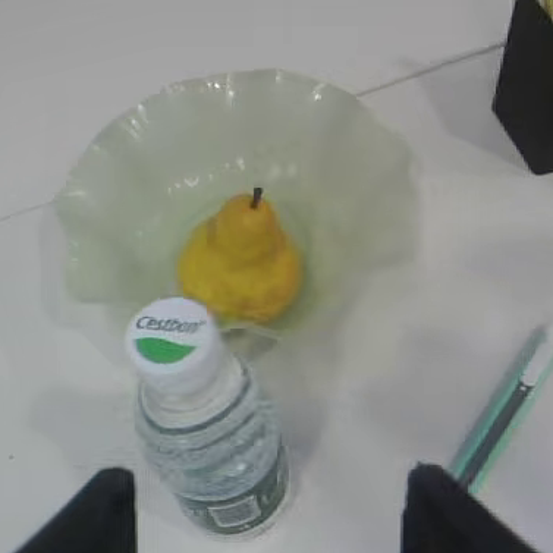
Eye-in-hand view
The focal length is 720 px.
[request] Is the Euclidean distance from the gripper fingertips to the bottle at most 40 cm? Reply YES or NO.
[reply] YES
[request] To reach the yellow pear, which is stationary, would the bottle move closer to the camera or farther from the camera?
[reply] farther
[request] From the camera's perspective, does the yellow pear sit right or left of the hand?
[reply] left
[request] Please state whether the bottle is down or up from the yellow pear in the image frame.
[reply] down
